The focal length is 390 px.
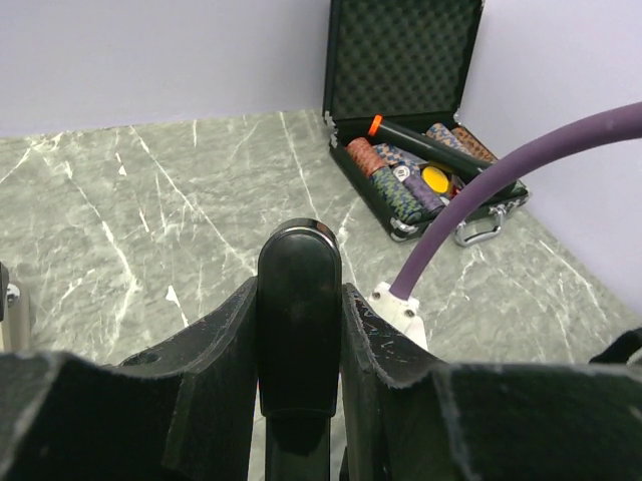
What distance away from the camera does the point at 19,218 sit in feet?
1.363

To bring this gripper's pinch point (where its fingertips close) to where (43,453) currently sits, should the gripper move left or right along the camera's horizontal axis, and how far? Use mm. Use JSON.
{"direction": "left", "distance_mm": 19}

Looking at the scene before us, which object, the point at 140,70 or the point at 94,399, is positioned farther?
the point at 140,70

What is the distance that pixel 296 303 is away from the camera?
12.7 cm

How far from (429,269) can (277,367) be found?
434 mm

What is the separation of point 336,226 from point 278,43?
0.960 ft

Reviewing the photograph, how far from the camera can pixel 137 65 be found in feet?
1.655

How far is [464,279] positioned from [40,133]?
1.936 ft

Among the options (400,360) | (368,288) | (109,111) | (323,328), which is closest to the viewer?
(400,360)

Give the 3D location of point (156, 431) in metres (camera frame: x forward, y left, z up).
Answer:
(0.053, 0.022, -0.026)

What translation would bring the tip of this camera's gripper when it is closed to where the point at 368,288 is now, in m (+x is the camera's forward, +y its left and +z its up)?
(0.334, -0.066, -0.038)

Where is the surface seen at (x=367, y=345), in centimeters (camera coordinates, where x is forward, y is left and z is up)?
(8.9, -1.1, -2.3)

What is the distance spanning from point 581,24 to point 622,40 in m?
0.064

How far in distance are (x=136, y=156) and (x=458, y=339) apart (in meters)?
0.472

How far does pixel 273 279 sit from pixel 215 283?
1.061 ft

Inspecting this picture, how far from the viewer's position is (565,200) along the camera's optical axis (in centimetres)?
66.3

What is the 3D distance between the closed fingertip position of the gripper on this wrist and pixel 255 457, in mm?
254

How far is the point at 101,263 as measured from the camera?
40.9cm

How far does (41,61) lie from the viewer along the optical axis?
0.449 meters

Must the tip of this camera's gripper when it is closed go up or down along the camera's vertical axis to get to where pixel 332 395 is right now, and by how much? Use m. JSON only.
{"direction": "down", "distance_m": 0.034}

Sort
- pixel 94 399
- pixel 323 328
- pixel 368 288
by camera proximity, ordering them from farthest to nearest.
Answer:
pixel 368 288, pixel 323 328, pixel 94 399

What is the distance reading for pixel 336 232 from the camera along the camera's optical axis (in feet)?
1.728

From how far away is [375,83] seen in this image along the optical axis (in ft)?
2.080

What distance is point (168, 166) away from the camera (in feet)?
1.710

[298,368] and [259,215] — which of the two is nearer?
[298,368]

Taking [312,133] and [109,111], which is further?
[312,133]

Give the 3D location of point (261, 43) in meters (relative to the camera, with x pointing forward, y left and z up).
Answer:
(0.568, 0.085, 0.291)
